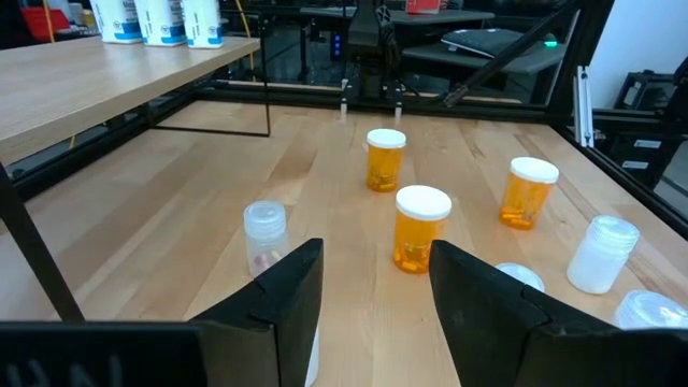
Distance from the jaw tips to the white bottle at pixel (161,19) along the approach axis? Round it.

About 34 centimeters.

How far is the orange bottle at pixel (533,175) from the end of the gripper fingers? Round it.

Roughly 29 centimeters.

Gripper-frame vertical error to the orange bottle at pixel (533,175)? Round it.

The gripper should go 4 centimeters down.

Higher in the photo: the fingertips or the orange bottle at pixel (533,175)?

In the photo, the orange bottle at pixel (533,175) appears higher than the fingertips.

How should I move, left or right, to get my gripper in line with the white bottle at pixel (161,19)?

Looks like left.

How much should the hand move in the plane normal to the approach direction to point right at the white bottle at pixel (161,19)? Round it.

Move the gripper 22 centimeters left and 11 centimeters up.

